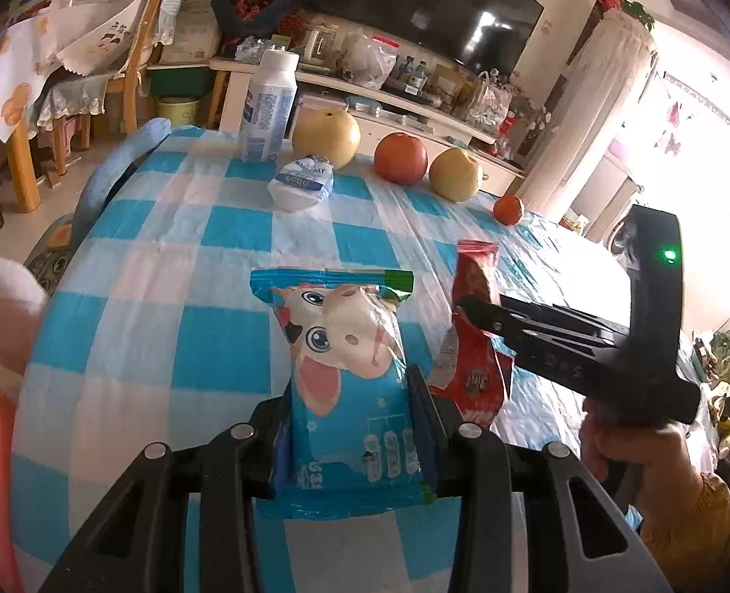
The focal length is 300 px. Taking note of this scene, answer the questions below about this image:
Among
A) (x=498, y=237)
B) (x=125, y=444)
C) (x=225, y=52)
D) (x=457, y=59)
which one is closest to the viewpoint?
(x=125, y=444)

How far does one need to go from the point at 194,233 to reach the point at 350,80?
1244 mm

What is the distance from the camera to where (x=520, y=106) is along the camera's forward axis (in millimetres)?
1428

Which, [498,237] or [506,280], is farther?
[498,237]

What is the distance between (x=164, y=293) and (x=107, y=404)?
81 mm

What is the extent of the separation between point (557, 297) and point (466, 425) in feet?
1.208

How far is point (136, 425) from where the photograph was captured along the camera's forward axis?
0.106 metres

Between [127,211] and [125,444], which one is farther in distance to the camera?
[127,211]

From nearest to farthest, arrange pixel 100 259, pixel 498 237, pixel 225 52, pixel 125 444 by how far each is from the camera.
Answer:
pixel 125 444 → pixel 100 259 → pixel 498 237 → pixel 225 52

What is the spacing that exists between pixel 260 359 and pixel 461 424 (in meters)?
0.120

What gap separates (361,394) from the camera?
0.315 ft

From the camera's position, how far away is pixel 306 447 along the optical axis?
0.273 ft

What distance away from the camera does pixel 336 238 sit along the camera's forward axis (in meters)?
0.261

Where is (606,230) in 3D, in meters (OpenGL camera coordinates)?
(1.970, 0.538, -1.837)

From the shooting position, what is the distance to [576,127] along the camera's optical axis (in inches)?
49.88

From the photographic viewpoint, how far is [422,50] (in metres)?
1.185

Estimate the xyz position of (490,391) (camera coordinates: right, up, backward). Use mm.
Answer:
(74, -56, -161)

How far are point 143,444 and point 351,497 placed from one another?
4.09 inches

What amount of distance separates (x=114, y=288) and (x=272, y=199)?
0.168m

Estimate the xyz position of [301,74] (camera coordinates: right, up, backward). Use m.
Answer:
(-0.254, 0.912, -0.976)

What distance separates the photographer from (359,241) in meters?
0.269

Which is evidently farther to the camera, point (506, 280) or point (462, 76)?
point (462, 76)

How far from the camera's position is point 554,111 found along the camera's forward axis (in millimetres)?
1409
